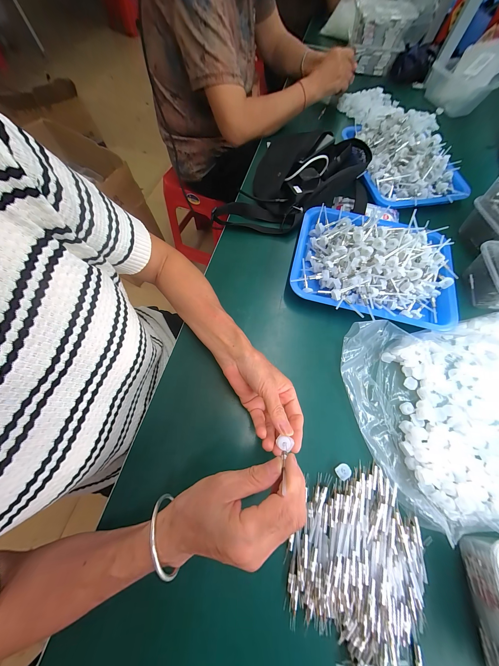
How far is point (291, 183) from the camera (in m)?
0.43
